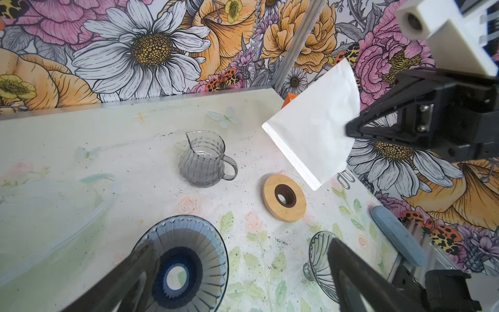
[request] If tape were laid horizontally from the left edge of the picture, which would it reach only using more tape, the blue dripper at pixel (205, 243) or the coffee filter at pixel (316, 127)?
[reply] the coffee filter
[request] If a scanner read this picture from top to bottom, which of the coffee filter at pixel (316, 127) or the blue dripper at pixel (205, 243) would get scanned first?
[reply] the coffee filter
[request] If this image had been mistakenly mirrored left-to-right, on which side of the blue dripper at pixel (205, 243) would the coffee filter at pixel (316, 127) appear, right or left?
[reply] left
